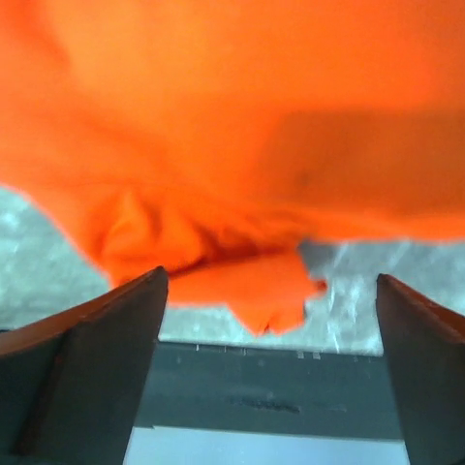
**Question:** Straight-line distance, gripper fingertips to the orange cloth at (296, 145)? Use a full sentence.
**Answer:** Right now, the orange cloth at (296, 145) is 5.9 centimetres from the gripper tips.

